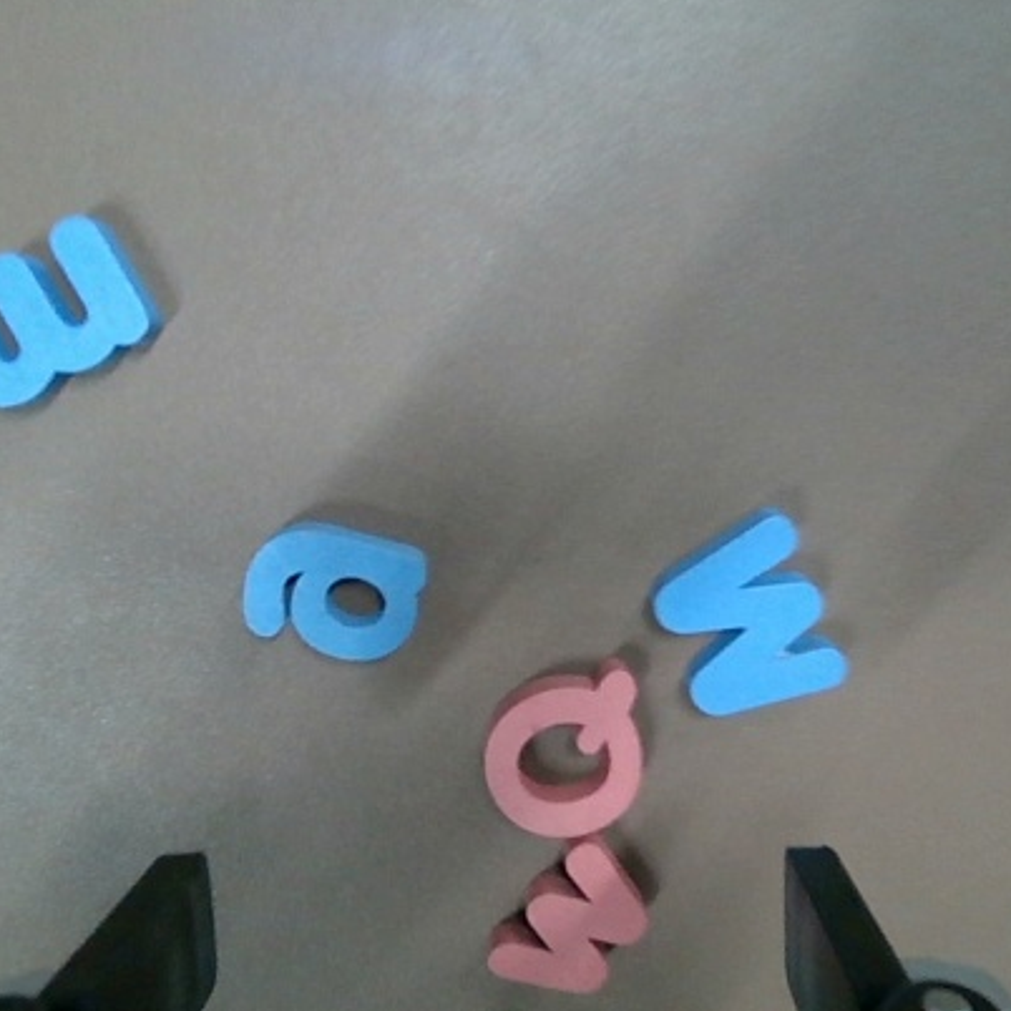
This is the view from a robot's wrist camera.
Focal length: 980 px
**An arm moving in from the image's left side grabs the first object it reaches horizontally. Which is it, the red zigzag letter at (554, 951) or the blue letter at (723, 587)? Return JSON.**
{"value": "the red zigzag letter"}

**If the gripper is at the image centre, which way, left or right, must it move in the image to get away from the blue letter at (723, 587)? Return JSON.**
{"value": "left"}

